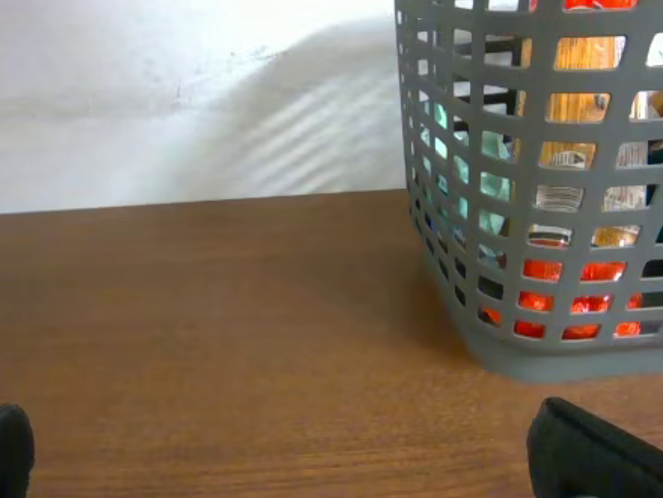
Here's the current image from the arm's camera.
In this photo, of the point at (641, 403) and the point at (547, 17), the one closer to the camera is the point at (547, 17).
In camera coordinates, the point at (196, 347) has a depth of 15 inches.
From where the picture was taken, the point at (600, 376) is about 13 inches away.
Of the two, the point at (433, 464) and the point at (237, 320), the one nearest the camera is the point at (433, 464).
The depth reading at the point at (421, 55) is 13 inches.
